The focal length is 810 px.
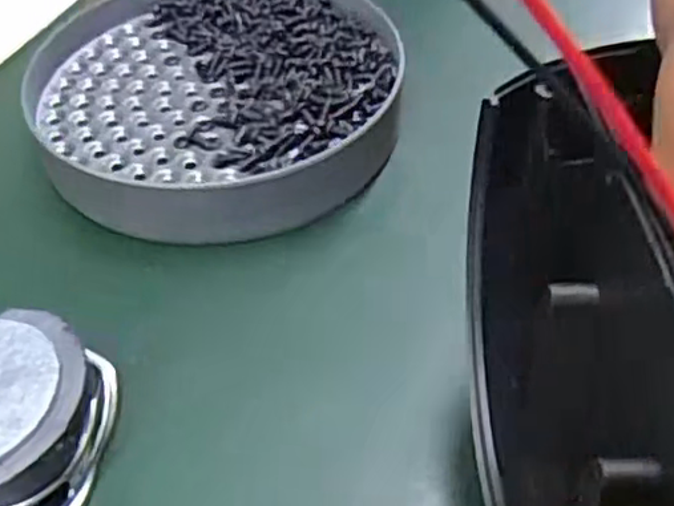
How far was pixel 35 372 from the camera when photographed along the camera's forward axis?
0.517 feet

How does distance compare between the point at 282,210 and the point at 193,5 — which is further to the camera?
the point at 193,5

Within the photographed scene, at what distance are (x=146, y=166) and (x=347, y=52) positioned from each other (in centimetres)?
7.4

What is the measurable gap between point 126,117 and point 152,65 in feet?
0.090

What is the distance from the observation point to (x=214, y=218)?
212 millimetres

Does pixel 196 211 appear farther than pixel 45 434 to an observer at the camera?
Yes

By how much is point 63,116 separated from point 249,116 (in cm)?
5.9

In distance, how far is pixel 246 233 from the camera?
0.219 m

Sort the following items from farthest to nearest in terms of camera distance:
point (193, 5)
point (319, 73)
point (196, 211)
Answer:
point (193, 5)
point (319, 73)
point (196, 211)

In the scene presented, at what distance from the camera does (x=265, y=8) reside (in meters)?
0.273

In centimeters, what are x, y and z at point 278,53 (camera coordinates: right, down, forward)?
(-1.9, -6.2, 25.5)

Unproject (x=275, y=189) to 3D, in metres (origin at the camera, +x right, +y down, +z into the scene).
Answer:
(-0.016, -0.017, 0.209)

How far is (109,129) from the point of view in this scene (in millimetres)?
239

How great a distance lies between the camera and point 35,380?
15.6 centimetres

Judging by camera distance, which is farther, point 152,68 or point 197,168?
point 152,68

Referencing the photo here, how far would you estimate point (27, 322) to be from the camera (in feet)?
0.547

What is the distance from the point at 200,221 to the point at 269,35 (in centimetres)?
8.1

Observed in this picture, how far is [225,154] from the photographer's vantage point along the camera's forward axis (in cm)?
22.7

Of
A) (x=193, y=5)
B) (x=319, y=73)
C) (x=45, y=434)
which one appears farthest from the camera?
(x=193, y=5)

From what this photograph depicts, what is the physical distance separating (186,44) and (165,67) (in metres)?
0.012

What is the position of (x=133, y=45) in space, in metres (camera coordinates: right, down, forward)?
(-0.068, -0.069, 0.270)

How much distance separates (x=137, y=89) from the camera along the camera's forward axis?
25.2cm

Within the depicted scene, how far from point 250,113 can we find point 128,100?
0.041 m
